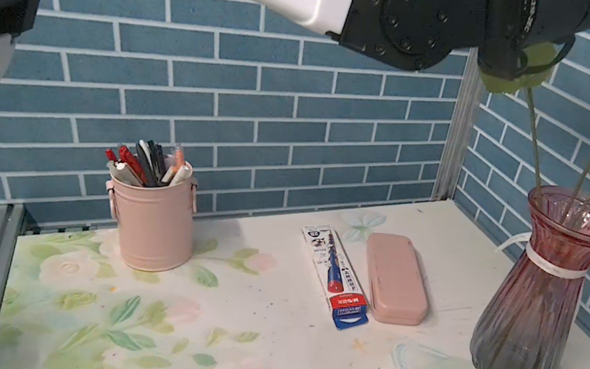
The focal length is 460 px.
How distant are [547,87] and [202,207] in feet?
1.902

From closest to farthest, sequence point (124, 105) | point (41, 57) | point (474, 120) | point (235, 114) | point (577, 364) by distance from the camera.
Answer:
1. point (577, 364)
2. point (41, 57)
3. point (124, 105)
4. point (235, 114)
5. point (474, 120)

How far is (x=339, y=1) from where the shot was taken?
249 mm

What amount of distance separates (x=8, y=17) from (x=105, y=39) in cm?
37.3

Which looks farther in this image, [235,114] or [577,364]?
[235,114]

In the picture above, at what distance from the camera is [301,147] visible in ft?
2.610

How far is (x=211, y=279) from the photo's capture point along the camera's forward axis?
626 mm

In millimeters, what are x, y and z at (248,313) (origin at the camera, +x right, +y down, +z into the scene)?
(-52, 151, 577)

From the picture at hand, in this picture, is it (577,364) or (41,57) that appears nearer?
(577,364)

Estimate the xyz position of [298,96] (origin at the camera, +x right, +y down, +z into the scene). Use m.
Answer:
(0.014, -0.127, 0.753)

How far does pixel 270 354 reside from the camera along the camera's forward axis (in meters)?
0.526

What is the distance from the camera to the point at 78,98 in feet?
2.207

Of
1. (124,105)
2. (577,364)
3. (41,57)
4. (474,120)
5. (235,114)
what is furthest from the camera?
(474,120)

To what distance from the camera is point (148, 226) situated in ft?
1.957

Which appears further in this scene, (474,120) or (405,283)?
(474,120)

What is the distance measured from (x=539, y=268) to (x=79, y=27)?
608mm

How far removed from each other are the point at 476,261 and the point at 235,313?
401 millimetres

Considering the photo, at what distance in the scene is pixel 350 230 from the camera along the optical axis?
75.9 cm

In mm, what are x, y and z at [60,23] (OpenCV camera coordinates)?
(-279, -180, 631)

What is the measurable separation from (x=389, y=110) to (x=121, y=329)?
1.719ft

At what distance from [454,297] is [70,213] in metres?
0.579

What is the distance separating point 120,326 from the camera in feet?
1.794

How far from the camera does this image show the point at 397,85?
2.593ft
